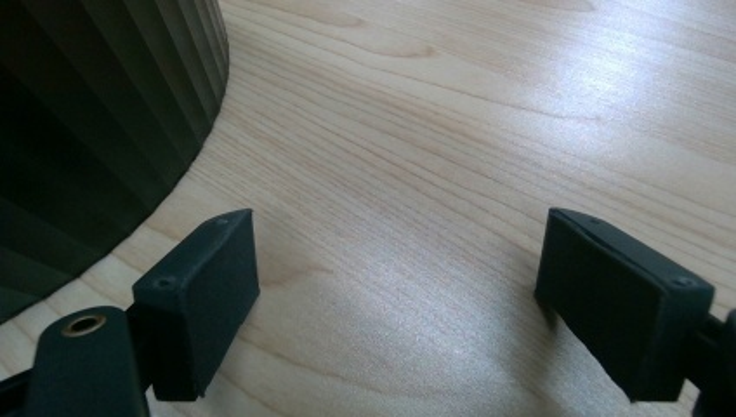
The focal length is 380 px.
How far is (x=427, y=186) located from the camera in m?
0.12

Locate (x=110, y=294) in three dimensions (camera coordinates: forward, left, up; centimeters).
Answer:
(10.2, 7.0, -2.4)

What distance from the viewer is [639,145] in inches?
4.94

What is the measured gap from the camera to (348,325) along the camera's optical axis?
0.321 feet

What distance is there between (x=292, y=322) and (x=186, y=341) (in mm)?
39

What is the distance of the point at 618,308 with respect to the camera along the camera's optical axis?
6.6cm

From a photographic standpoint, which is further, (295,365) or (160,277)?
(295,365)

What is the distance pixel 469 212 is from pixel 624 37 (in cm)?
11.0

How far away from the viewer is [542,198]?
0.379ft

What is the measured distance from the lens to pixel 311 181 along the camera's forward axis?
0.12m

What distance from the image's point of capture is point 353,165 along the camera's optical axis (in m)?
0.12

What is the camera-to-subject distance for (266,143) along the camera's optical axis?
0.13 m

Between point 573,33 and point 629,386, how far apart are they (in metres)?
0.14

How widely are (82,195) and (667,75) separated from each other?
0.641 feet

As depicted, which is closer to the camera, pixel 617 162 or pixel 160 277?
pixel 160 277

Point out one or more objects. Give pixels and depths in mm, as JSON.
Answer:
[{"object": "tabletop", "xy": [417, 174], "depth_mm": 120}]

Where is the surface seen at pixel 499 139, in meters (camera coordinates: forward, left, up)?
(0.127, -0.044, 0.023)

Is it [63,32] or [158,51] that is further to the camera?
[158,51]
